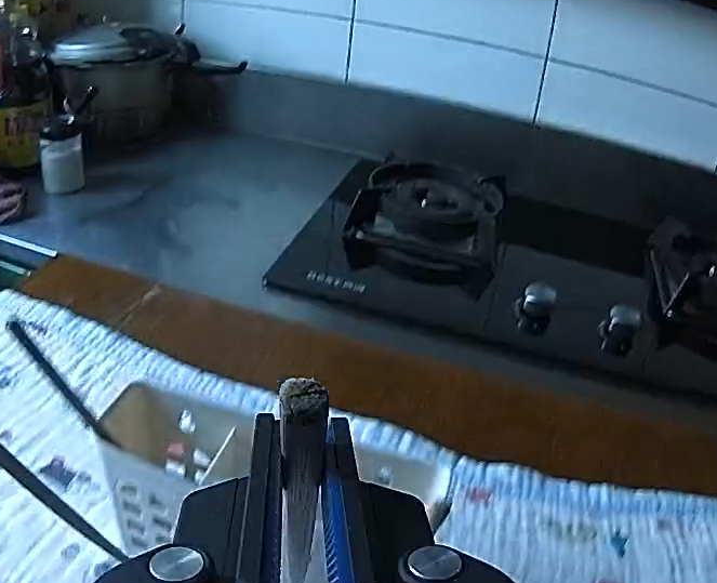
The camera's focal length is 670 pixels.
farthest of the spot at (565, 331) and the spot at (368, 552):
spot at (565, 331)
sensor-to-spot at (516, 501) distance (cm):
51.9
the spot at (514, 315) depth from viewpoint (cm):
78.4
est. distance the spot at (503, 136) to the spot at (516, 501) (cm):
69.3
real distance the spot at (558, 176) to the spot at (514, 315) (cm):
37.9
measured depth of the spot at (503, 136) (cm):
105.7
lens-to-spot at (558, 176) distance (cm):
105.9
